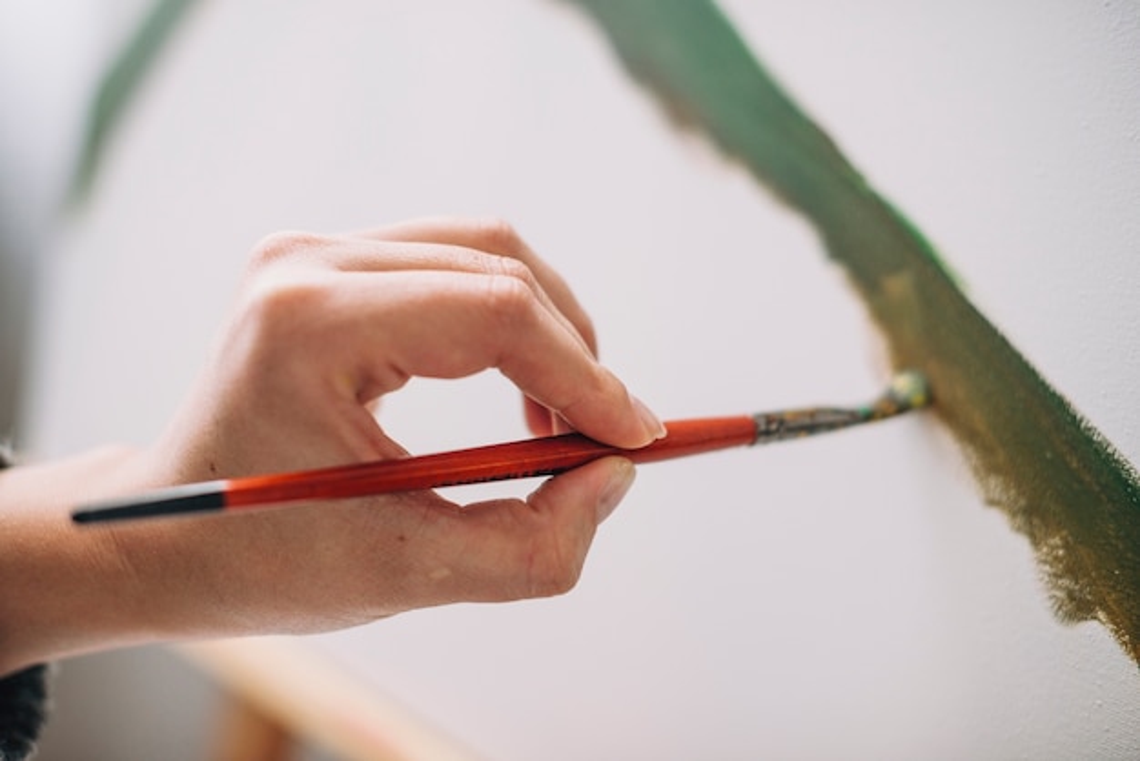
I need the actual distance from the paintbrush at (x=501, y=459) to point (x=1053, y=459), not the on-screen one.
around 5.5 inches
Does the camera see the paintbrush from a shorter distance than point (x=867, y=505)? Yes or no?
yes
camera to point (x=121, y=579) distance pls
around 12.6 inches
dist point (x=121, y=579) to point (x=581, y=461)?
around 4.8 inches
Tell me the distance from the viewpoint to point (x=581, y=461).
around 11.5 inches
